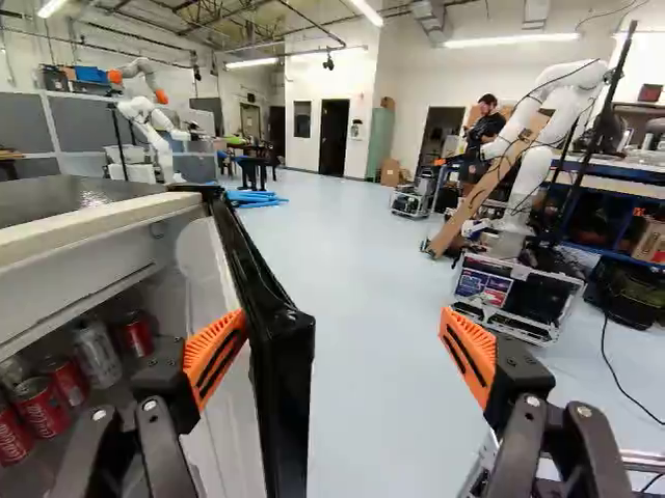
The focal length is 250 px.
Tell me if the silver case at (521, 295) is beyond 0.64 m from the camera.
Yep.
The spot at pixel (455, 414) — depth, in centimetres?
96 cm.
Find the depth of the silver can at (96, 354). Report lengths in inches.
19 in.
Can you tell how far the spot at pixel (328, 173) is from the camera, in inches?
303 in.
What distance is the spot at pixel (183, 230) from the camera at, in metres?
0.51 m.
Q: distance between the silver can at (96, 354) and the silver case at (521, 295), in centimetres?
165 cm.
